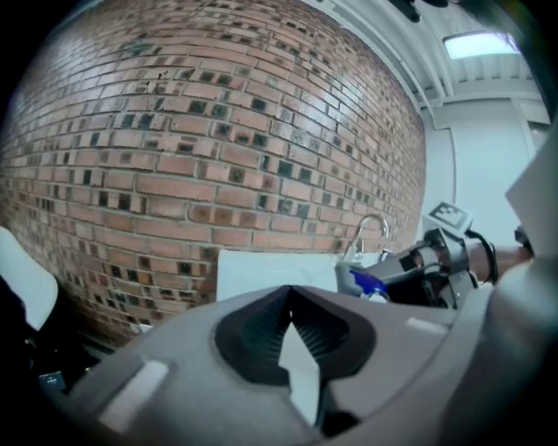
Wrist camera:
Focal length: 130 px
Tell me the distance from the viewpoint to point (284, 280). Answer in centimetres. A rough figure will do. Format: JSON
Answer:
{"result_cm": 39}
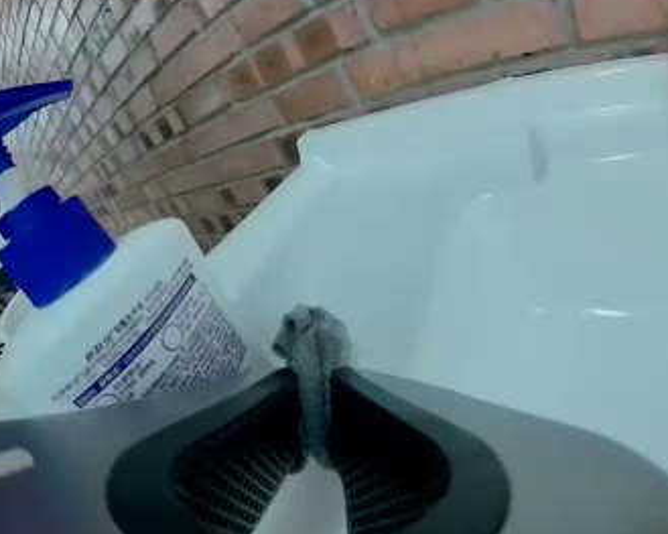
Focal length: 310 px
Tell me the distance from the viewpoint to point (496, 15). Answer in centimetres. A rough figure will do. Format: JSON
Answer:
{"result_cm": 21}
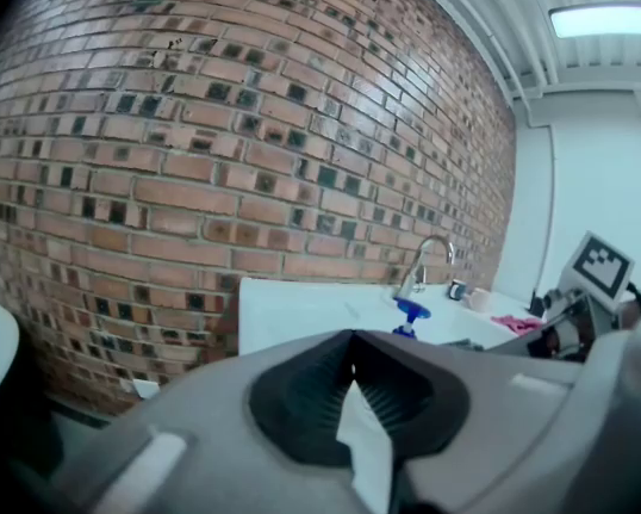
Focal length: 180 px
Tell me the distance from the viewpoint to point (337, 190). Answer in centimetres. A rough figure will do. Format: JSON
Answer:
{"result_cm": 45}
